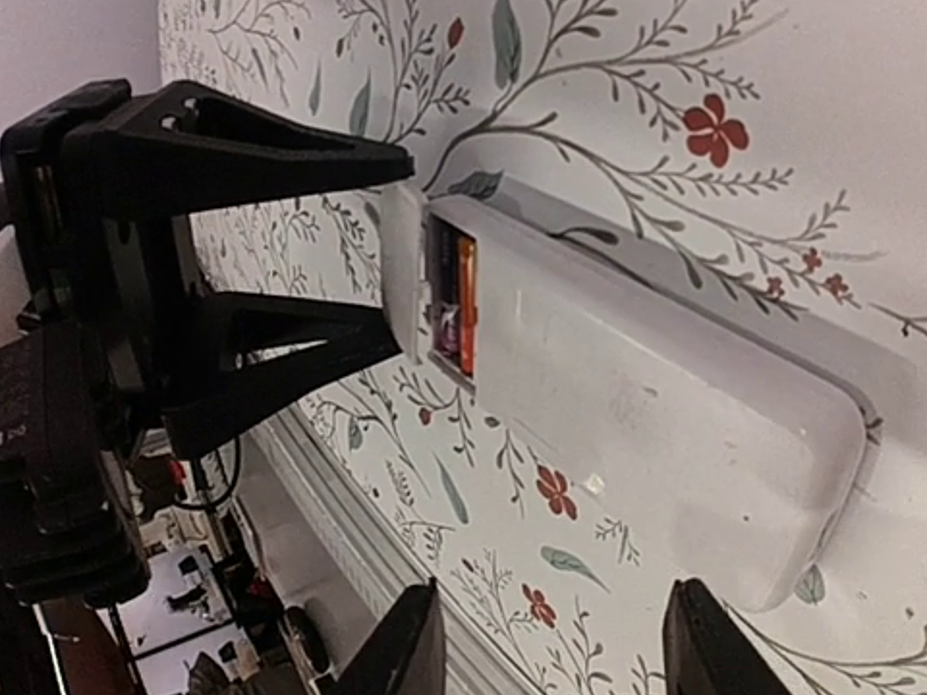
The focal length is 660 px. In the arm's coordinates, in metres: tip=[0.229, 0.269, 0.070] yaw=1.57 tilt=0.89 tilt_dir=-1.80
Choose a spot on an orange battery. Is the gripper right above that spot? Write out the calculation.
Orange battery: pixel (466, 242)
Going straight down, the gripper lands at: (717, 507)
Gap right in the image ≈ -0.080 m
Gap up in the image ≈ 0.041 m
Image right, in the arm's axes = (cos(yaw), sin(yaw)) = (cos(1.57), sin(1.57)) = (0.001, 1.000)
Image up, in the arm's axes = (-sin(yaw), cos(yaw)) = (-1.000, 0.001)
Move = gap right · image right + gap up · image up = -0.080 · (0.001, 1.000) + 0.041 · (-1.000, 0.001) = (-0.041, -0.080) m
Goal = tip + move = (0.229, 0.269) + (-0.041, -0.080) = (0.188, 0.189) m
Length of the move = √((-0.041)² + (-0.080)²) = 0.090 m
Lined up (within 0.02 m)? 0.090 ≥ 0.02, so no
